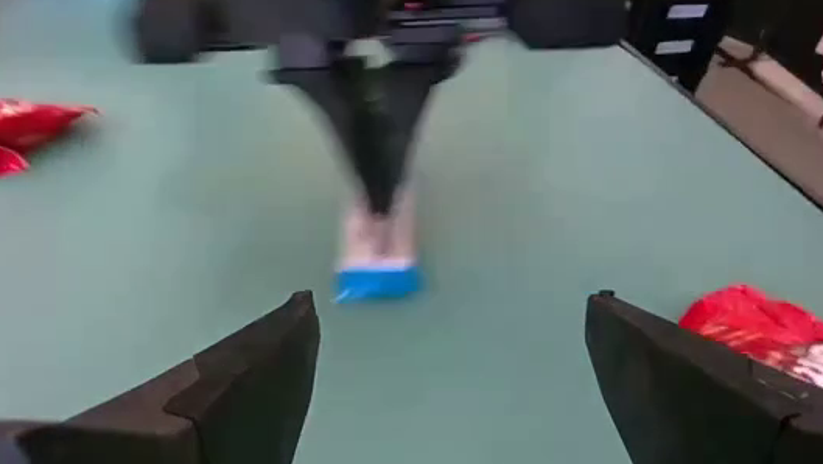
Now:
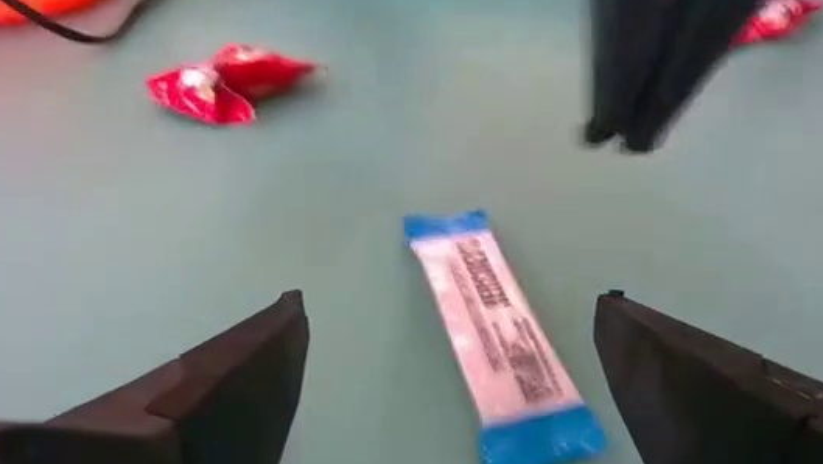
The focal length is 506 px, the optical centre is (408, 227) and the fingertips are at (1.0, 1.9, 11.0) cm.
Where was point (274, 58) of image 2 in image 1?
[44, 108]
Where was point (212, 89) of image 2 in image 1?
out of view
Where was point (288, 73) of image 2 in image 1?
[60, 121]
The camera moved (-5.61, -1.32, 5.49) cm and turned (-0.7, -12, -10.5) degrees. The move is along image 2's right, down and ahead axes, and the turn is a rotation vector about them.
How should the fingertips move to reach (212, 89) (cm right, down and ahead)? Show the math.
Same point in image 1: out of view, so can't triangulate
Depth ≈ 22.5 cm
Right of the camera = (x − centre x) × depth ÷ focal length = (212 − 408) × 22.5 ÷ 506 = -8.7 cm
Down from the camera = (y − centre y) × depth ÷ focal length = (89 − 227) × 22.5 ÷ 506 = -6.1 cm
Offset = (right, down, depth) − fingertips = (-8.7, -6.1, 22.5) − (1.0, 1.9, 11.0) = (-9.7, -8.0, 11.5) cm
Between the fingers? no
